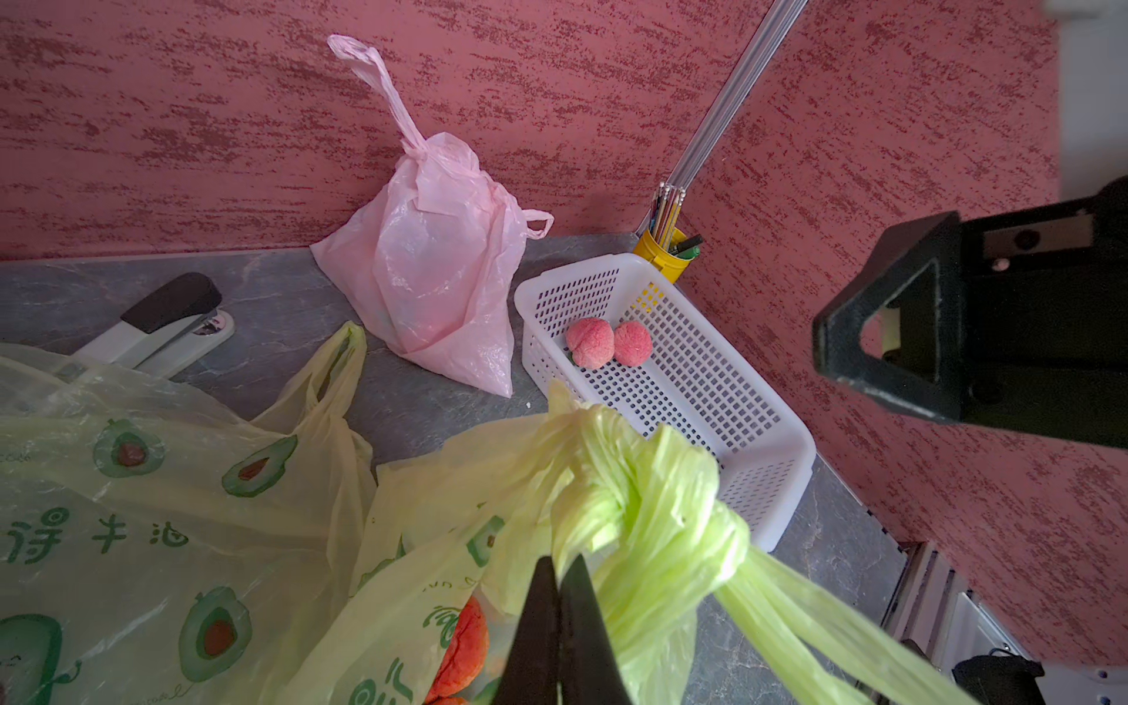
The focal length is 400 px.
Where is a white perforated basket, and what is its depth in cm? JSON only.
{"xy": [786, 440], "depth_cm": 50.4}
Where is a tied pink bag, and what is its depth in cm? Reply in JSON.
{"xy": [427, 275], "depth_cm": 39.5}
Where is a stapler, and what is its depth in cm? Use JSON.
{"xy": [165, 318], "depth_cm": 32.5}
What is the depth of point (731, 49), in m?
0.657
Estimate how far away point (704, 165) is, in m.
0.804
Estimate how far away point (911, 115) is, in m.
0.561
